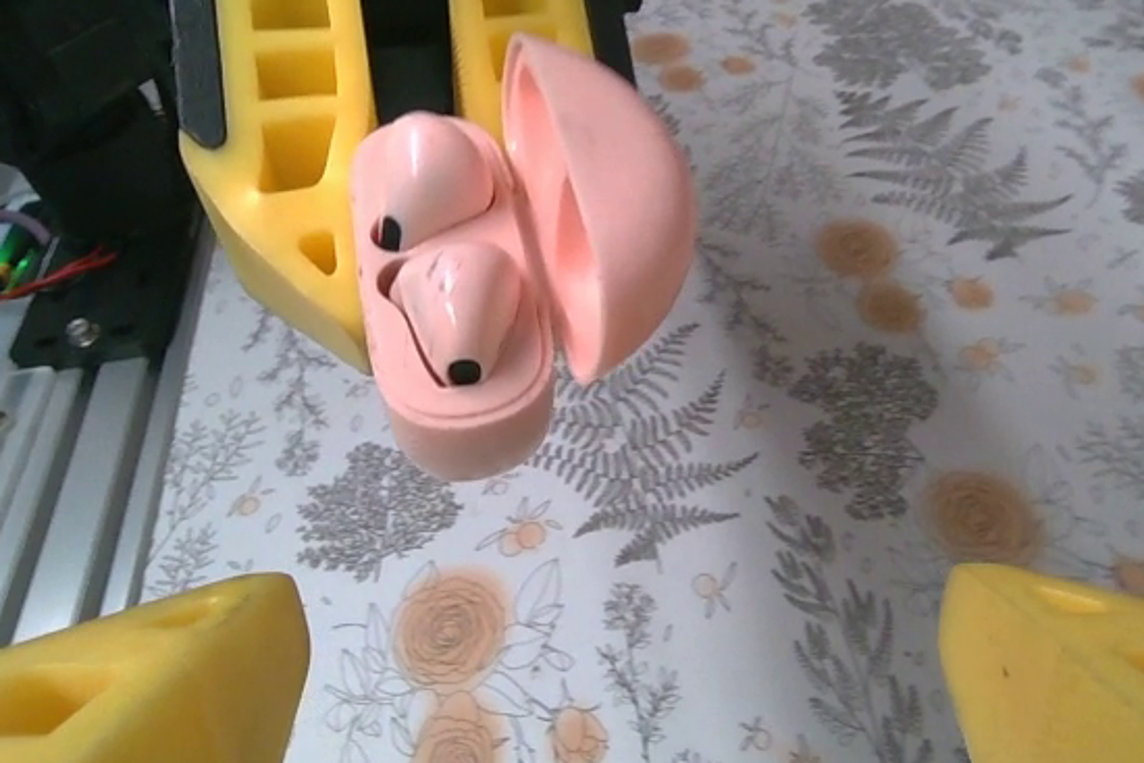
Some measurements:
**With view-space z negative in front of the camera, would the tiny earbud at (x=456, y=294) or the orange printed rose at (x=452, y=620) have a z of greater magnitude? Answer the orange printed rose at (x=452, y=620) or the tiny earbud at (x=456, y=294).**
the orange printed rose

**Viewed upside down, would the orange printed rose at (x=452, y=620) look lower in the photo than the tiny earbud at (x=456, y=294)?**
no

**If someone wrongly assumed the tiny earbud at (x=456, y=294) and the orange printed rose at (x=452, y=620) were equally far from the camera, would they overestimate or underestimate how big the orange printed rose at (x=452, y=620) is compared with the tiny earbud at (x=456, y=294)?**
underestimate

